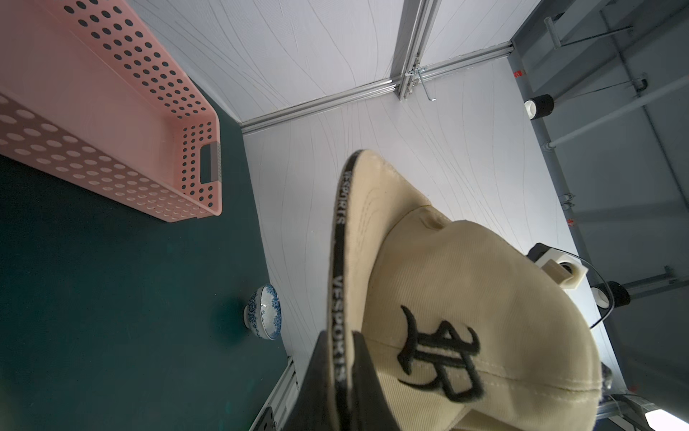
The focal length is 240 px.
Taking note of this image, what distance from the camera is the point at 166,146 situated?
403 millimetres

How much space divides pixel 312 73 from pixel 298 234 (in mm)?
460

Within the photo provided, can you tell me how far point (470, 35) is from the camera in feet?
2.315

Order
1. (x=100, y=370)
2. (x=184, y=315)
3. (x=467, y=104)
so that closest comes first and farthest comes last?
(x=100, y=370) < (x=184, y=315) < (x=467, y=104)

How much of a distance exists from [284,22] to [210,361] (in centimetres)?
63.2

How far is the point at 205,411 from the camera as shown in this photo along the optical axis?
0.358 meters

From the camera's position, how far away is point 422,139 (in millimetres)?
820

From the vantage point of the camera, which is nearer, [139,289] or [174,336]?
[139,289]

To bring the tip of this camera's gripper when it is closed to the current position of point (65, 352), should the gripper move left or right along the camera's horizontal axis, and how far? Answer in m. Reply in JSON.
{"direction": "left", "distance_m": 0.248}

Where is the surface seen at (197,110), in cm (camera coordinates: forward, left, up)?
(44.1, 26.2, 16.8)

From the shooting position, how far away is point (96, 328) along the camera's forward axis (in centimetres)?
24.5

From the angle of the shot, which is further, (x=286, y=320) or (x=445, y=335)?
(x=286, y=320)

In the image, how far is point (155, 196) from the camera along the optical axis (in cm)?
30.5

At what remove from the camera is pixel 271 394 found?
554 mm

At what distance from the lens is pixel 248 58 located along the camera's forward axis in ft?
1.950

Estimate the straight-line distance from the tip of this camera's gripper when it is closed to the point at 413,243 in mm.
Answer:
109

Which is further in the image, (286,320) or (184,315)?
(286,320)

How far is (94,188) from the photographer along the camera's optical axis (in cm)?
26.6

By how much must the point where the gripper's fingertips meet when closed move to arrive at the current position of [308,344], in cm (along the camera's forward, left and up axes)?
(66.2, 10.2, -35.0)

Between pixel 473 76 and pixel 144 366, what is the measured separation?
107.0cm

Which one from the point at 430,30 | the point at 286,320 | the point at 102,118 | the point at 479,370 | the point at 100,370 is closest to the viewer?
the point at 479,370

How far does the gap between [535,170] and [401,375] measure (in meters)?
0.901

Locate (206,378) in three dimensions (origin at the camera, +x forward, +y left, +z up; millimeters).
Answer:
(373, 207, -246)

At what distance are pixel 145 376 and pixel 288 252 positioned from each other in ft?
1.703

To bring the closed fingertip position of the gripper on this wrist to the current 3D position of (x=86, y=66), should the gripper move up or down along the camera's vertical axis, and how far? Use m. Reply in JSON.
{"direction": "up", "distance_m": 0.213}

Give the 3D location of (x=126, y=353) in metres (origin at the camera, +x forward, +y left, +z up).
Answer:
(0.267, 0.238, -0.150)

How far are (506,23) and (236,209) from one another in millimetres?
896
